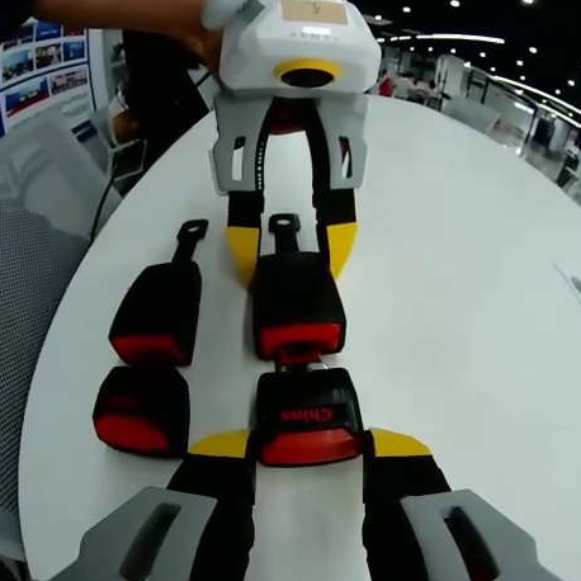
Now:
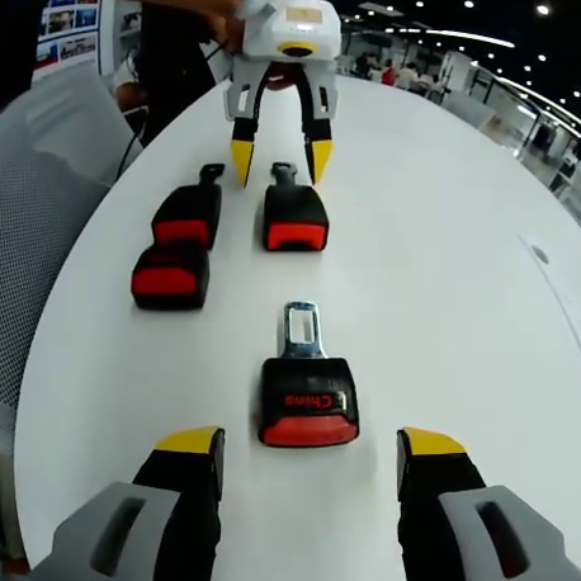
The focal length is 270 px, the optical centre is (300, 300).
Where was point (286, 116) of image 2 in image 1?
[282, 144]
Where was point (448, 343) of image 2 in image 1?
[496, 453]
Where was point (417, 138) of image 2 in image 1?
[432, 157]
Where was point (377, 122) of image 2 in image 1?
[385, 142]
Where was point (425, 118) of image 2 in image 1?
[433, 131]
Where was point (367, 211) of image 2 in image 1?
[393, 274]
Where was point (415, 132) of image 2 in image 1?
[428, 149]
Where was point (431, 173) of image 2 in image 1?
[457, 201]
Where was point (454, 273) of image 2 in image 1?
[503, 348]
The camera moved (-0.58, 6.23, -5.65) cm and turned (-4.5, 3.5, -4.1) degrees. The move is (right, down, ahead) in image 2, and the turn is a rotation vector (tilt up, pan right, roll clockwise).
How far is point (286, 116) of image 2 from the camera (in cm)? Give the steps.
Match in image 1: (282, 144)
Lens distortion: too large to triangulate
Depth: about 44.6 cm
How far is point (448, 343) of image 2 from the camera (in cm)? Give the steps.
Match in image 1: (496, 453)
Lens distortion: too large to triangulate
Depth: about 18.7 cm
